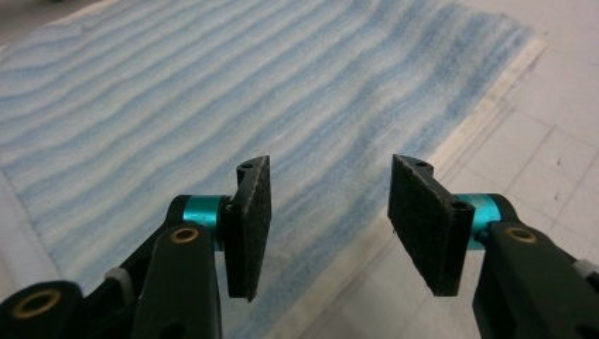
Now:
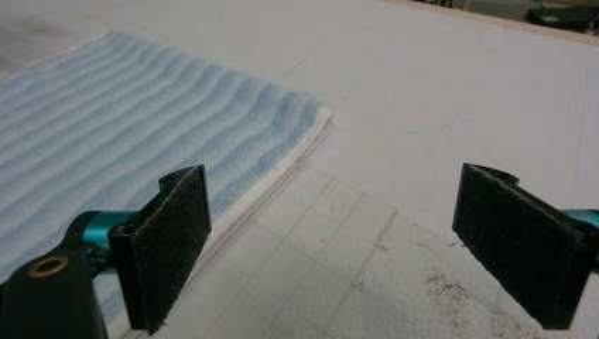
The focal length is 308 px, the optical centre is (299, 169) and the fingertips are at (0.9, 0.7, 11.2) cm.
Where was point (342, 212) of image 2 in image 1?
[576, 168]
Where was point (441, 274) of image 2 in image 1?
out of view
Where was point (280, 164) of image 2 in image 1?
[478, 108]
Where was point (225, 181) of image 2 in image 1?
[417, 122]
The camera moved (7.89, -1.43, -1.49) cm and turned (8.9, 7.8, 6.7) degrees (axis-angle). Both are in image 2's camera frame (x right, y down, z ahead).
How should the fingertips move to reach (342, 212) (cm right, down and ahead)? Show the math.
Same point in image 1: (576, 168)
Lens distortion: small
With the camera's turn undone = (576, 168) rotated by (-8.9, -7.8, -6.7) degrees = (510, 187)
Parallax in x = 510 - 342 = 168 px
Pixels from centre = 510 - 299 = 211 px
Depth = (focal length * move right - pixels from centre * move ahead) / parallax = (308 * 7.89 - 211 * (-1.49)) / 168 = (2430.12 - (-314.39)) / 168 = 2744.51 / 168 = 16.3 cm
Right of the camera = (x - centre x) * depth / focal length = (342 - 299) * 16.3 / 308 = 2.3 cm
Down from the camera = (y - centre y) * depth / focal length = (212 - 169) * 16.3 / 308 = 2.3 cm
Offset = (right, down, depth) - fingertips = (2.3, 2.3, 16.3) - (0.9, 0.7, 11.2) = (1.4, 1.6, 5.1) cm
Between the fingers? no
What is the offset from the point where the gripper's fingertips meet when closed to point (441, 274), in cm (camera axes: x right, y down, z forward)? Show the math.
Same point in image 1: out of view, so can't triangulate
Depth ~ 13.7 cm
Right of the camera = (x - centre x) * depth / focal length = (441 - 299) * 13.7 / 308 = 6.3 cm
Down from the camera = (y - centre y) * depth / focal length = (274 - 169) * 13.7 / 308 = 4.7 cm
Offset = (right, down, depth) - fingertips = (6.3, 4.7, 13.7) - (0.9, 0.7, 11.2) = (5.4, 4.0, 2.5) cm
Between the fingers? no
